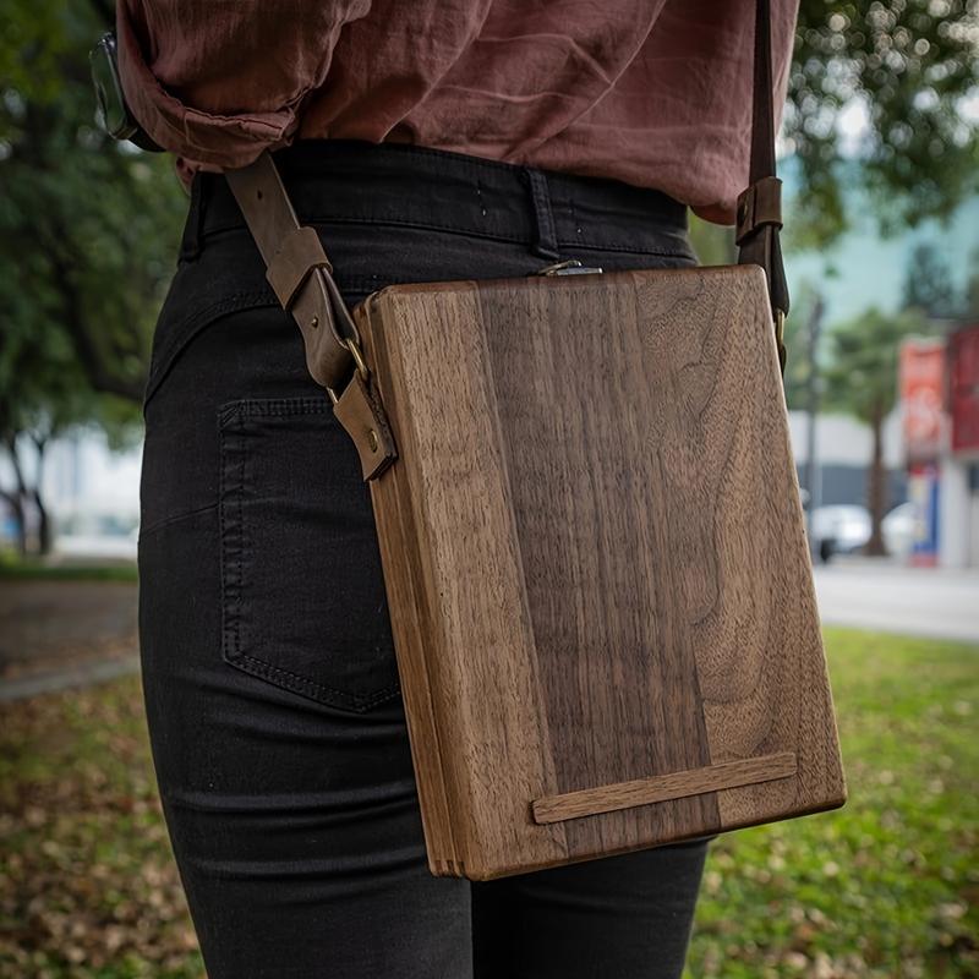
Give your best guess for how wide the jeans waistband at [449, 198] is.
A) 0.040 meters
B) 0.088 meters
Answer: A)
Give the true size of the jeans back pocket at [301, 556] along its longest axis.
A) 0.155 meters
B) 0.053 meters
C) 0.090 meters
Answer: A)
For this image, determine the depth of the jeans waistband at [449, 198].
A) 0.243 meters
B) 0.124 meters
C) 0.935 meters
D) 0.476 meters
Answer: C)
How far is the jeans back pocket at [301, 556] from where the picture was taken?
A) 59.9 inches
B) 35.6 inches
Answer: B)
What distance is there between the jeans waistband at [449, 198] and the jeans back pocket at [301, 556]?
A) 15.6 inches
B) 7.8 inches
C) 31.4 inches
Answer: B)
